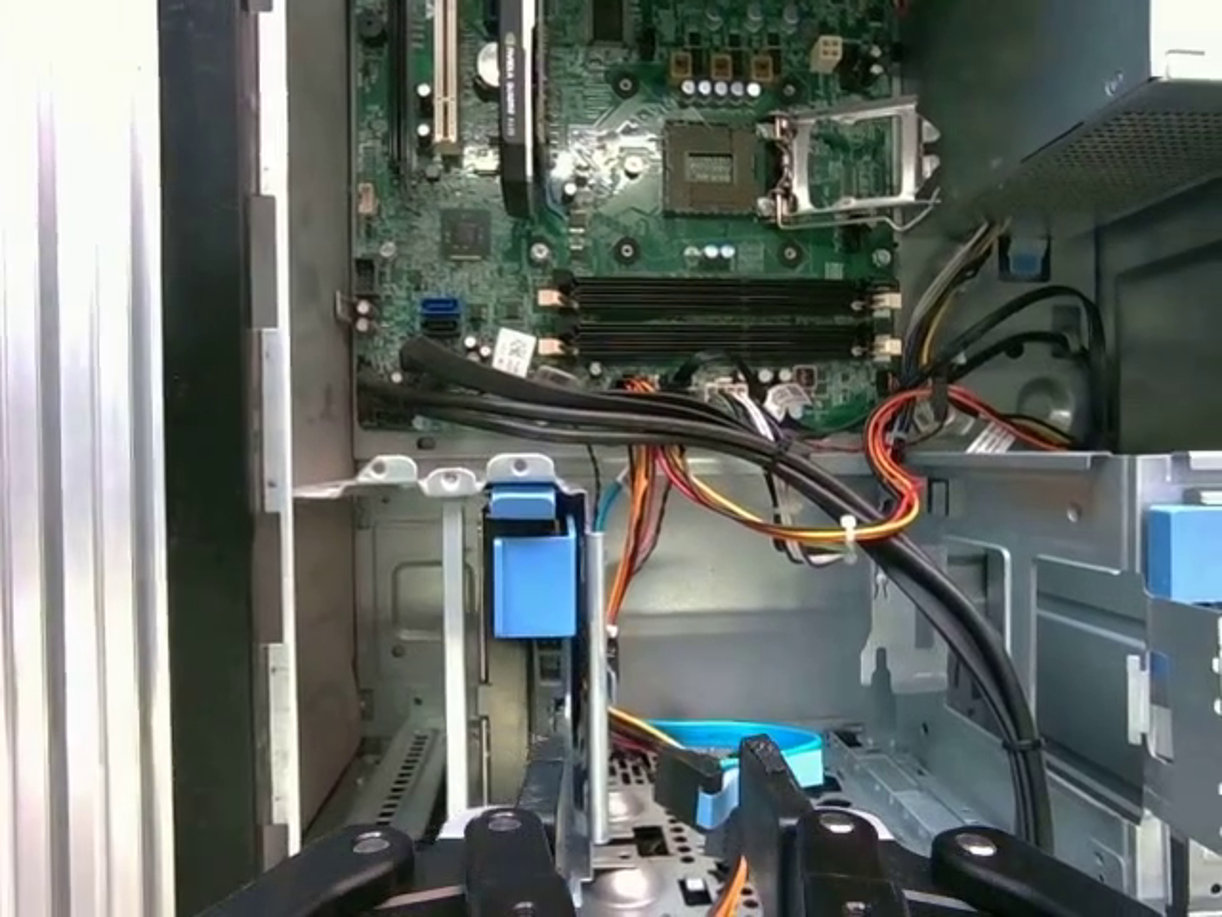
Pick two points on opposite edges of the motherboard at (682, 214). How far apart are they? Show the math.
Physical size ≈ 23.3 cm
Endpoints: (354, 214), (877, 214)
Apparent size = 877 - 354 = 523 px
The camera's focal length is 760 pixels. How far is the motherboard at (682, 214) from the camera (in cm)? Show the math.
Depth = focal length * physical size / apparent size = 760 * 23.3 / 523 = 33.9 cm
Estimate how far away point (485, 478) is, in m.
0.20
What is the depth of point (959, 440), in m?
0.33
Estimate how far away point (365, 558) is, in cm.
34.4
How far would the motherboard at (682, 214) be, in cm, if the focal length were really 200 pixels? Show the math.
Depth = focal length * physical size / apparent size = 200 * 23.3 / 523 = 8.9 cm
